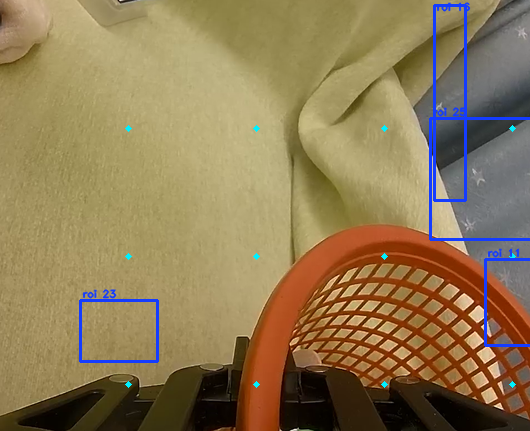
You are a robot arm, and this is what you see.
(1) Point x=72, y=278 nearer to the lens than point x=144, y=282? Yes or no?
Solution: yes
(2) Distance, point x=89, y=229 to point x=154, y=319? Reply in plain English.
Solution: Roughly 8.4 centimeters in a straight line.
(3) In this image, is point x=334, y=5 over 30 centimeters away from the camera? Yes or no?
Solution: yes
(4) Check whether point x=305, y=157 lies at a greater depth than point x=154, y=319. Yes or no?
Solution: yes
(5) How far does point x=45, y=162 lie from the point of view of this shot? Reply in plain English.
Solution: Point x=45, y=162 sits about 28.0 centimeters away.
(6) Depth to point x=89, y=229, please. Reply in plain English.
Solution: Estimated at 29.3 centimeters.
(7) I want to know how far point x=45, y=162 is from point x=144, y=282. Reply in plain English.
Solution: Around 12.1 centimeters.
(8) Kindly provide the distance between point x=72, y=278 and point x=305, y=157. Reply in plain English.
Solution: roughly 35.9 centimeters
